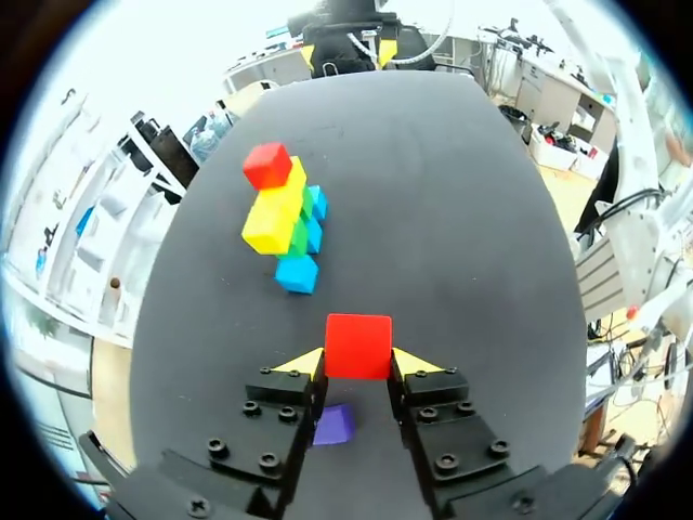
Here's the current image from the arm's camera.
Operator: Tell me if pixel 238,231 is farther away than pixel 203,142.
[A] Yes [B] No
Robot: [B]
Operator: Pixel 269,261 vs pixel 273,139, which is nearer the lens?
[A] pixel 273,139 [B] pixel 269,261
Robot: [B]
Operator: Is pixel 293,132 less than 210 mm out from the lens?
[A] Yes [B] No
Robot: [B]
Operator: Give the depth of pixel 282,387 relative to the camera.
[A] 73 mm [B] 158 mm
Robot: [A]
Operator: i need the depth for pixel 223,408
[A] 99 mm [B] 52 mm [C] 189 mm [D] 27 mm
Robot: [C]
